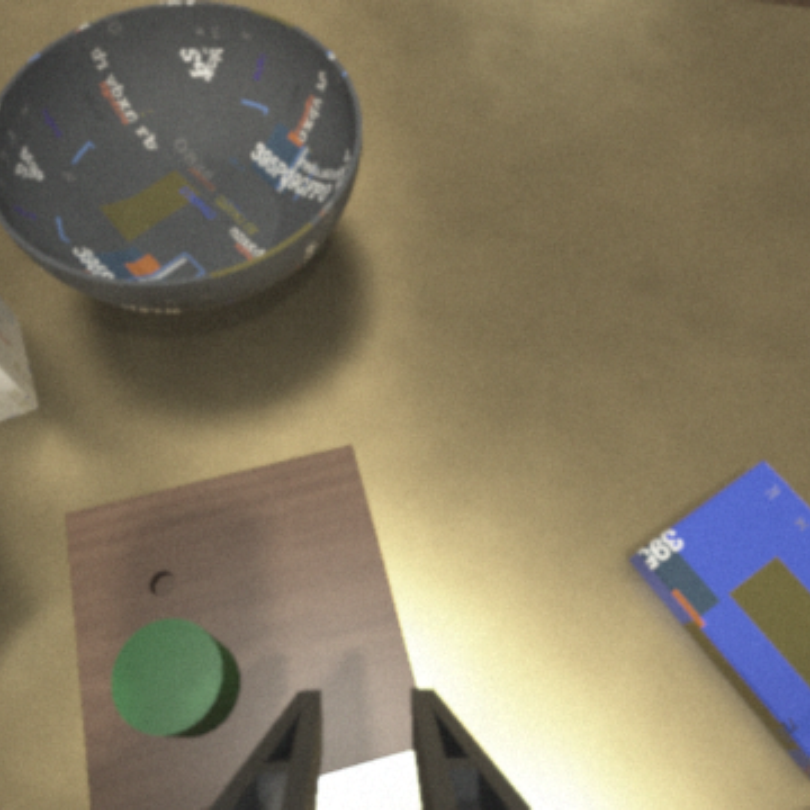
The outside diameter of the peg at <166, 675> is 2.5 centimeters.
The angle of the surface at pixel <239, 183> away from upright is 90°.
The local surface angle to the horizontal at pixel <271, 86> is 57°.
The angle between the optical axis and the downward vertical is 26°.
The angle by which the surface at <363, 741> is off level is 0°.
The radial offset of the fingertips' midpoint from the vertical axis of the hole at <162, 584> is 6.8 centimeters.
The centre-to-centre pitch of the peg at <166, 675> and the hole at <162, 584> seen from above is 2.9 centimeters.
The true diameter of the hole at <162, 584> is 0.7 centimeters.
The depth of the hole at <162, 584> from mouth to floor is 0.6 centimeters.
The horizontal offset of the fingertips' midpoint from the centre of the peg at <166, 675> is 4.7 centimeters.
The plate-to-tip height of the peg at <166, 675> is 2.8 centimeters.
